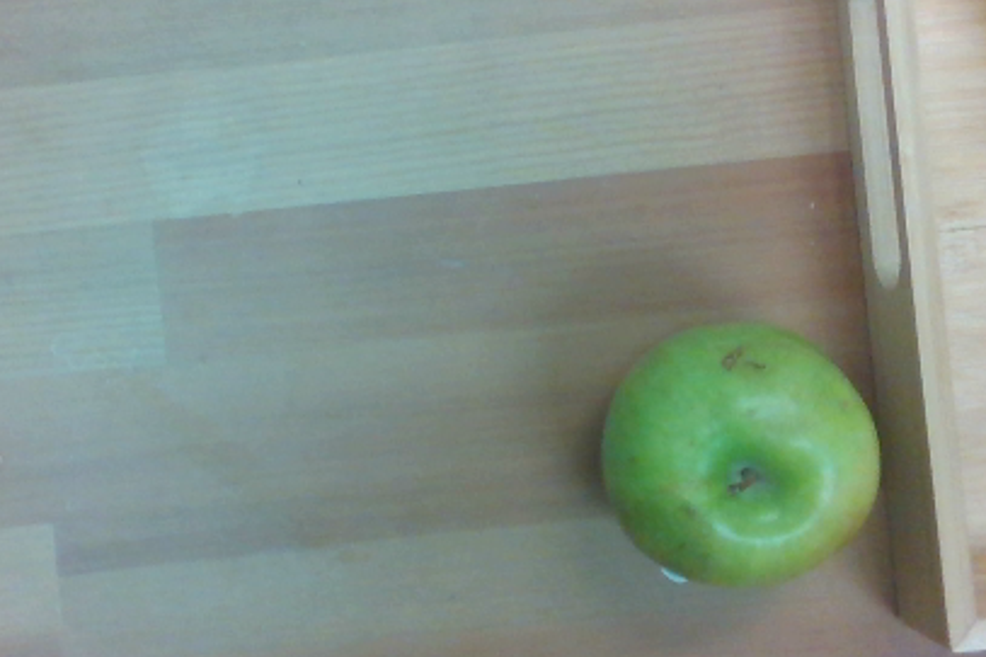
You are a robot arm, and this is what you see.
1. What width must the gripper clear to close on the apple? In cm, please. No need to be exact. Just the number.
7
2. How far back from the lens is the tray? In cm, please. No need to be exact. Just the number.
42
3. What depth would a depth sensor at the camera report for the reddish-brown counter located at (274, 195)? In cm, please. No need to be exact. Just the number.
44
